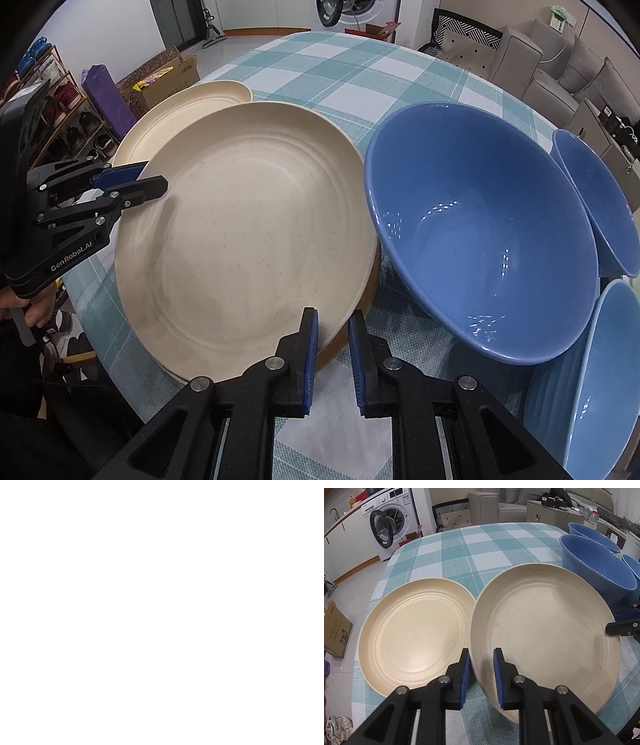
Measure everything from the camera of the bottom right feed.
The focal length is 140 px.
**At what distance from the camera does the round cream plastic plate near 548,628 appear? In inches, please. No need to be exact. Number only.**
6

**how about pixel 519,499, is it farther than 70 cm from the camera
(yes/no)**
yes

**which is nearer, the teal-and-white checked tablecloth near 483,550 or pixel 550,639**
pixel 550,639

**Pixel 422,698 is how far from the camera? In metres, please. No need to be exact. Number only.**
0.07

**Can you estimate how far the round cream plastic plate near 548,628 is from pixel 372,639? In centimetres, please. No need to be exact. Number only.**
26

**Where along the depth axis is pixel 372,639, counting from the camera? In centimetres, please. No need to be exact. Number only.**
18

